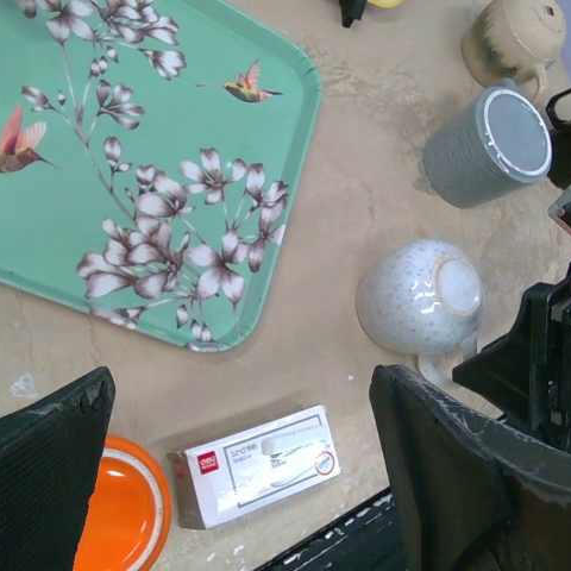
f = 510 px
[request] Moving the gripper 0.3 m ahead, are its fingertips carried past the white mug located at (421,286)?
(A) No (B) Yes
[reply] (B) Yes
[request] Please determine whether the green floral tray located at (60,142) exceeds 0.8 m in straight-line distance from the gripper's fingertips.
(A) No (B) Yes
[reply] (A) No
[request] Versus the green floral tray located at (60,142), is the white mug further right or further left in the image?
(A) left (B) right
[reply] (B) right
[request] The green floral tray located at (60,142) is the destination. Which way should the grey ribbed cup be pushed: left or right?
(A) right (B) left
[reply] (B) left
